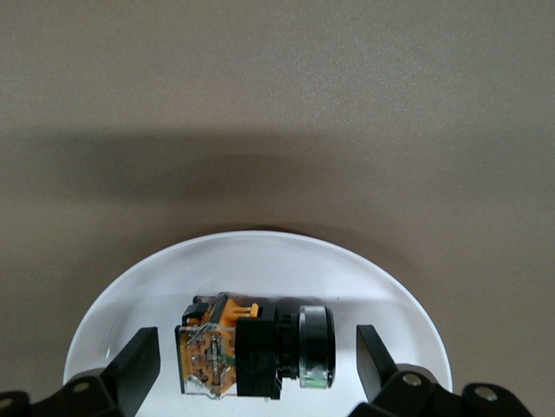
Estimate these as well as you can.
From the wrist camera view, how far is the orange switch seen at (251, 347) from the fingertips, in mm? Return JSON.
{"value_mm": 26}

